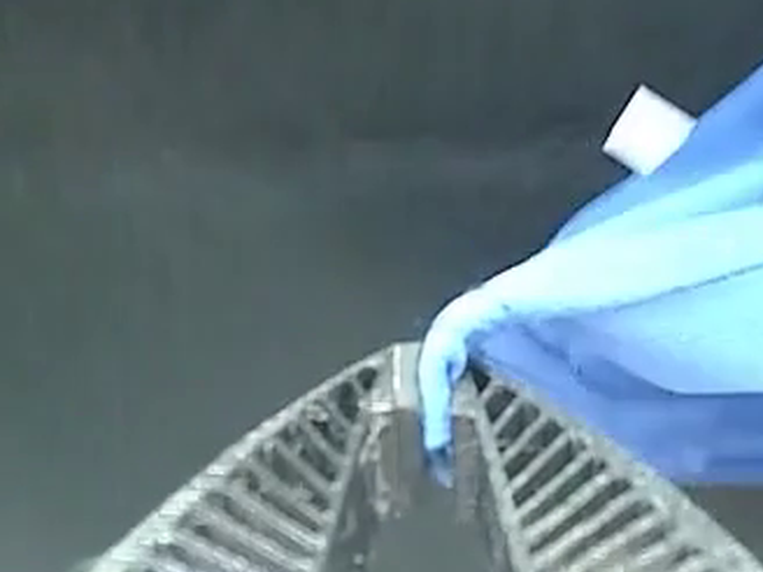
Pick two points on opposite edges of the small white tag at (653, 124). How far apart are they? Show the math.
Actual span ≈ 2.1 cm
Endpoints: (626, 165), (669, 101)
Span in pixels = √((669 − 626)² + (165 − 101)²) = 77 px
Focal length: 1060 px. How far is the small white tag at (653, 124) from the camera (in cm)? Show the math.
Distance from the camera = focal length × actual span / span in pixels = 1060 × 2.1 / 77 = 28.9 cm
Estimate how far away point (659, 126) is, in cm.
29.2
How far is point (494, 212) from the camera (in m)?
0.30
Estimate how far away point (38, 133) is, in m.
0.33
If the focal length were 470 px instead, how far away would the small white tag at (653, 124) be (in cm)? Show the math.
Distance from the camera = focal length × actual span / span in pixels = 470 × 2.1 / 77 = 12.8 cm
